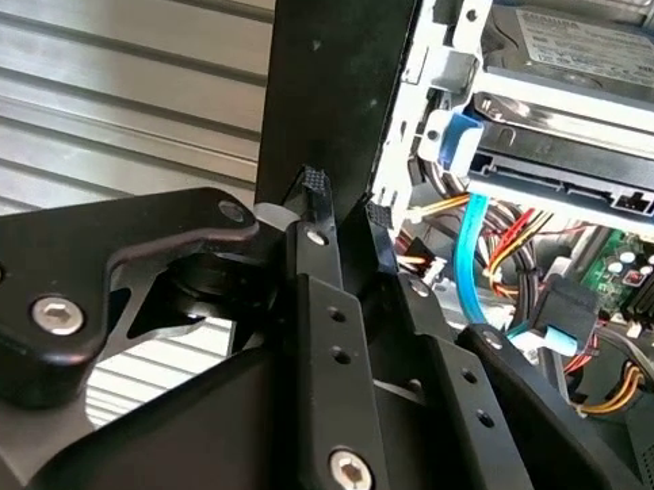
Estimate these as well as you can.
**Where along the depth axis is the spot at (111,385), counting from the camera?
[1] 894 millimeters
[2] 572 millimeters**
[2] 572 millimeters

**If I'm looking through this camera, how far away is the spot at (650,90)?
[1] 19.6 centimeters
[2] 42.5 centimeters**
[1] 19.6 centimeters

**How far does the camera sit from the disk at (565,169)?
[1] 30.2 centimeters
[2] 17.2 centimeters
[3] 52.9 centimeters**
[2] 17.2 centimeters

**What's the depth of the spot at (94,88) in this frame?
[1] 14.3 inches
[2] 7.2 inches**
[1] 14.3 inches

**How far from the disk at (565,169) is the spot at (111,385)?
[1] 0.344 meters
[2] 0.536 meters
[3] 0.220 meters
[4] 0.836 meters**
[2] 0.536 meters

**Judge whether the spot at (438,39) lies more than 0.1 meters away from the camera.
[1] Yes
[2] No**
[1] Yes

